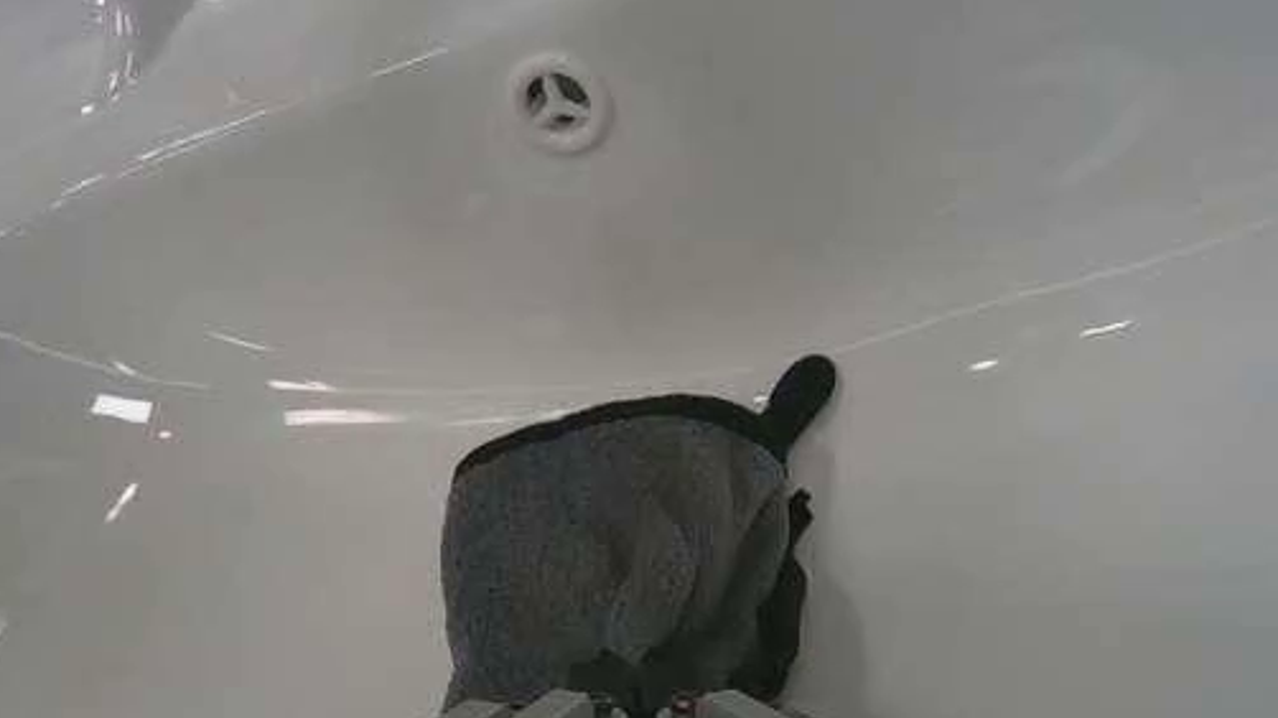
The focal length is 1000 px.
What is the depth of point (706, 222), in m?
0.279
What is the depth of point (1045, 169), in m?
0.240
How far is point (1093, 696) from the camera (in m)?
0.218
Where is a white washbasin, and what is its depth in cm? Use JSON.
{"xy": [202, 245], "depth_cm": 34.2}
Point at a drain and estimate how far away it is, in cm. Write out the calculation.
Location: (558, 100)
Edges: (512, 103), (609, 103)
Size in the image = 609 - 512 = 97 px
Actual size ≈ 2.7 cm
Distance from the camera = focal length · actual size / size in the image = 1000 · 2.7 / 97 = 27.8 cm
